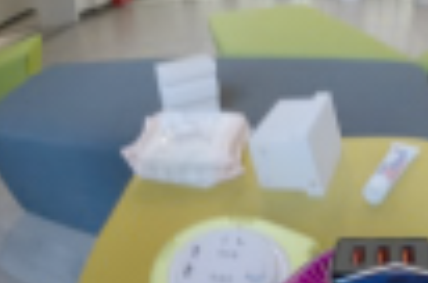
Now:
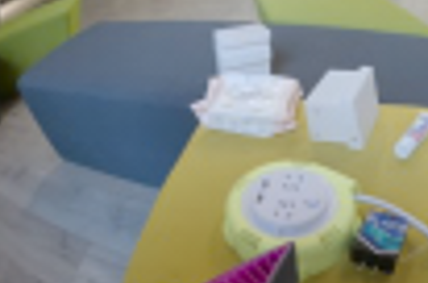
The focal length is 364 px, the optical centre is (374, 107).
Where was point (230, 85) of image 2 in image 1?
[166, 125]
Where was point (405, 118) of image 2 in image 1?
[374, 153]
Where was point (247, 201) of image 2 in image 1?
[173, 275]
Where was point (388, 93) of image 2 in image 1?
[352, 125]
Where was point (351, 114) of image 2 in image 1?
[305, 153]
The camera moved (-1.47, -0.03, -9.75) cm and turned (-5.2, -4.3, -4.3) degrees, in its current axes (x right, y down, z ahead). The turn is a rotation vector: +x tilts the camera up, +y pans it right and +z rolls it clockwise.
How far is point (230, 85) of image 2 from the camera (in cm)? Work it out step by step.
Match in image 1: (166, 125)
Lens distortion: too large to triangulate
Estimated depth ~ 53.8 cm
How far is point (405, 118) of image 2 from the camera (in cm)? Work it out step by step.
Match in image 1: (374, 153)
Lens distortion: small
With the camera's turn undone = (374, 153) rotated by (5.2, 4.3, 4.3) degrees = (399, 121)
Shift in x = 399 - 405 = -6 px, too small to triangulate
Estimated depth ~ 56.7 cm
